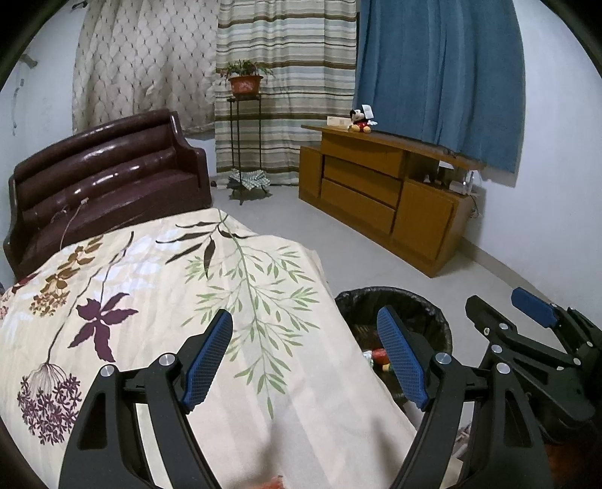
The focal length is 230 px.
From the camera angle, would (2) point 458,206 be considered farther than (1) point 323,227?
No

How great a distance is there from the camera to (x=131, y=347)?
0.642 feet

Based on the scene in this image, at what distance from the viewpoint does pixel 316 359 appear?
8.43 inches

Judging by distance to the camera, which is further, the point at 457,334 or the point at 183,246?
the point at 457,334

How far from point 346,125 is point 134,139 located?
185.1 cm

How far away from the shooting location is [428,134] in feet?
4.38

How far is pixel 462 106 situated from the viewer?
1.00 metres

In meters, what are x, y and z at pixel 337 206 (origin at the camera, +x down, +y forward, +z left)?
(-0.346, 1.690, -0.244)

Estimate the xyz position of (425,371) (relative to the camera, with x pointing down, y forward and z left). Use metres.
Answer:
(0.041, 0.065, -0.042)

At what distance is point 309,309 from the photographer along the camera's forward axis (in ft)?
0.87

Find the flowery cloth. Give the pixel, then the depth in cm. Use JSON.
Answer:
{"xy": [158, 278], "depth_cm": 29.5}

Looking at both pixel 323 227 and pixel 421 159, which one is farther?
pixel 323 227

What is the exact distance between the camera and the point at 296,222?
1703mm

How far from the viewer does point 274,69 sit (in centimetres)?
165.4

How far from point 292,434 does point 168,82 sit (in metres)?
2.64

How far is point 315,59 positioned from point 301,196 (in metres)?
1.35

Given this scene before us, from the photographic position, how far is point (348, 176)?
1.49 meters

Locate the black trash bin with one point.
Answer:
[391, 301]

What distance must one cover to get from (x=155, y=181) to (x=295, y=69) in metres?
1.59
